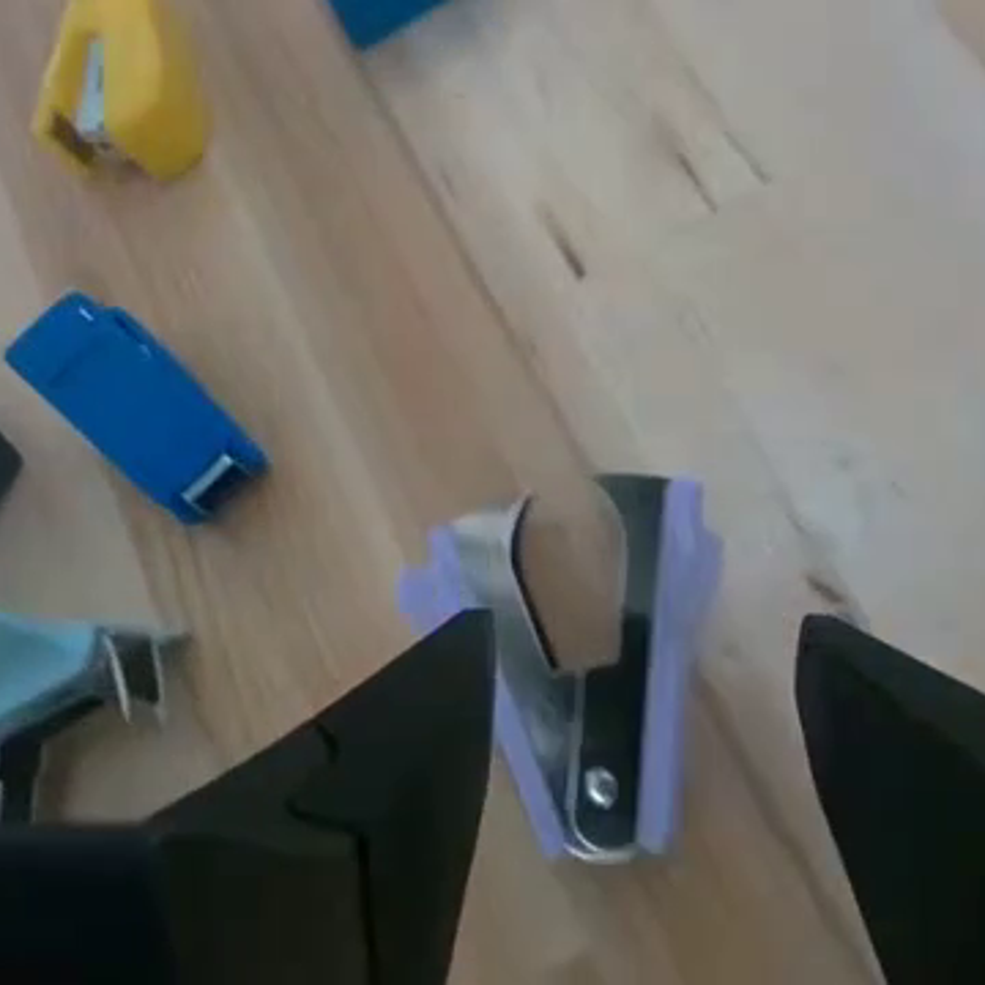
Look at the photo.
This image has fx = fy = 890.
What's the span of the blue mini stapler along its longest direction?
~40 millimeters
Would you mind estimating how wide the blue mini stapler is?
~19 millimeters
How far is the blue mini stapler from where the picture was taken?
~143 millimeters
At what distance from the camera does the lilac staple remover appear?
~125 millimeters
